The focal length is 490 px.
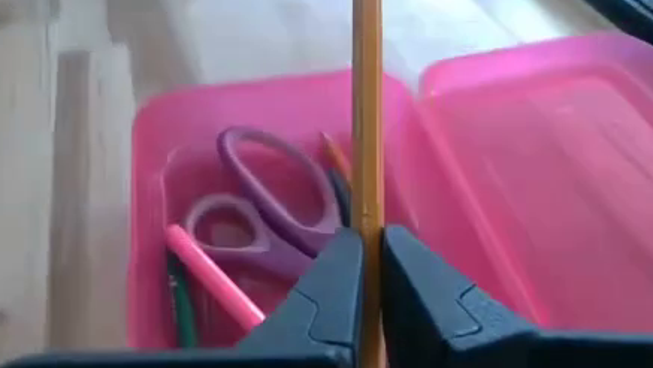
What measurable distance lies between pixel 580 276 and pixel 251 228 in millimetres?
157

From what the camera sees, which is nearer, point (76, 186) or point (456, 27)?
point (76, 186)

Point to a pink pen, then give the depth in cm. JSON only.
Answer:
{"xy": [212, 273], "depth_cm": 20.5}

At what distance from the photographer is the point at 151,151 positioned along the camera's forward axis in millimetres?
240

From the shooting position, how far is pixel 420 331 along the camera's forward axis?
6.8 cm

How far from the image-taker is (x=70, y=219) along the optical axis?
0.236 m

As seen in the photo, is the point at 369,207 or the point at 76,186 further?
the point at 76,186

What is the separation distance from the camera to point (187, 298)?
0.207 metres

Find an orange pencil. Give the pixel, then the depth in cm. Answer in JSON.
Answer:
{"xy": [366, 87], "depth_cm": 11.0}

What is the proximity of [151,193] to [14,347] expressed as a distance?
0.281 ft

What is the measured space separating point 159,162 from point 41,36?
17.3 centimetres

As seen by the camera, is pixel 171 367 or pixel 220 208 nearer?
pixel 171 367

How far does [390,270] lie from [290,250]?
0.458 ft

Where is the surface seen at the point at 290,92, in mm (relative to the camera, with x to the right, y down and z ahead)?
(-19, -49, 258)

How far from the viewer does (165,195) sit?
241 mm

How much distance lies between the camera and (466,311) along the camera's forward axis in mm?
66

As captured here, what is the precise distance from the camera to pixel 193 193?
0.806 ft

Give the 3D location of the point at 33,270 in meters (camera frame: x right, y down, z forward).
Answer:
(-0.133, 0.039, 0.217)

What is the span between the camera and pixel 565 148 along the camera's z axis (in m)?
0.287
